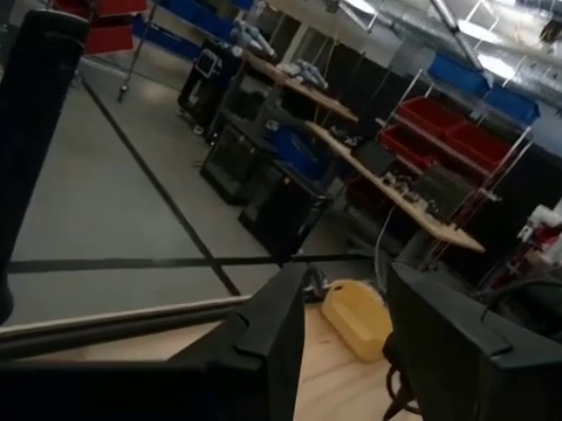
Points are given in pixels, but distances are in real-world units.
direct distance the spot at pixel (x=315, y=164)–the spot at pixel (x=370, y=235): 0.838m
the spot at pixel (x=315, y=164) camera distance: 3.415m
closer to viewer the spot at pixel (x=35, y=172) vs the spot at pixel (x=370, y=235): the spot at pixel (x=35, y=172)
